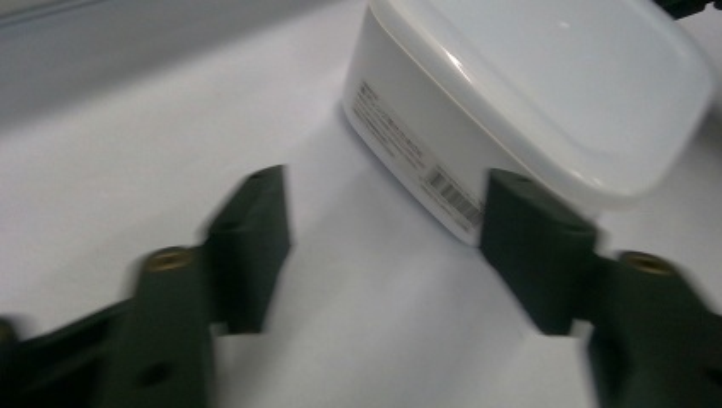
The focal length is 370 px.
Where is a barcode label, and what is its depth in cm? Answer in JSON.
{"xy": [440, 182], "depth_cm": 13.6}
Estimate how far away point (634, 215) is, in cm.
19.8
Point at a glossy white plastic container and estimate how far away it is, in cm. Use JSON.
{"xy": [555, 89], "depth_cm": 12.0}
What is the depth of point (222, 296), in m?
0.075
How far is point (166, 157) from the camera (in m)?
0.134
